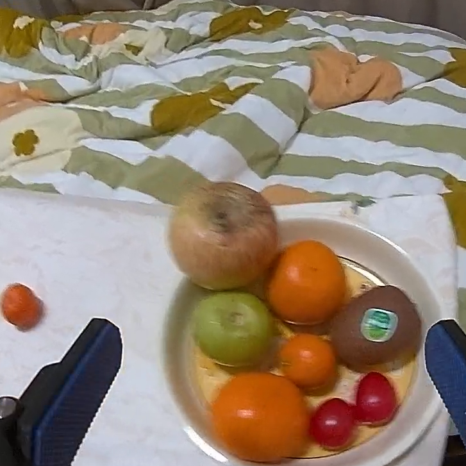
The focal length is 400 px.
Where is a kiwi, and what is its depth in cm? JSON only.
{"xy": [375, 327], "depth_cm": 23.2}
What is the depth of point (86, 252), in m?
0.339
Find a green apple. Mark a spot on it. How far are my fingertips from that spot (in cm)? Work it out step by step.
Where the fingertips would meet: pixel (273, 325), depth ≈ 12.9 cm
Green apple: pixel (233, 327), depth ≈ 23.3 cm
Forward = object depth − fingertip depth = 23.3 − 12.9 = 10.4 cm
Right of the fingertips ≈ -2.4 cm
Down from the fingertips ≈ 3.1 cm
Total distance = √(forward² + right² + down²) = √(10.4² + (-2.4)² + 3.1²) = 11.1 cm
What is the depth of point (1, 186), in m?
0.690
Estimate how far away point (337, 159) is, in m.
0.676
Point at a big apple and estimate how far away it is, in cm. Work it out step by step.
Location: (224, 233)
Edge pixels: (168, 236), (279, 236)
Size in pixels = 279 − 168 = 111 px
Actual size ≈ 6.9 cm
Distance = focal length × actual size ÷ size in pixels = 400 × 6.9 ÷ 111 = 24.9 cm
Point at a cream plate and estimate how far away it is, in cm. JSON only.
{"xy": [416, 273], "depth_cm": 27.2}
